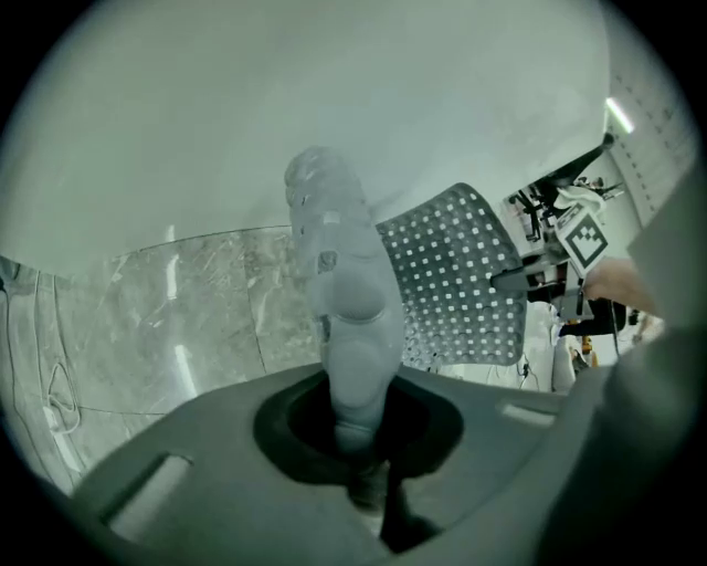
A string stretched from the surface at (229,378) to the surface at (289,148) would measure 0.376 m.
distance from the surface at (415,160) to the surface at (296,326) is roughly 0.353 m
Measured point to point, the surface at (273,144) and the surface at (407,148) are 0.178 m apart.
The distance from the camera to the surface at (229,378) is 0.234 m.
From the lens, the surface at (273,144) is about 0.149 m away.
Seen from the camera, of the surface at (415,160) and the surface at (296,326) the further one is the surface at (296,326).
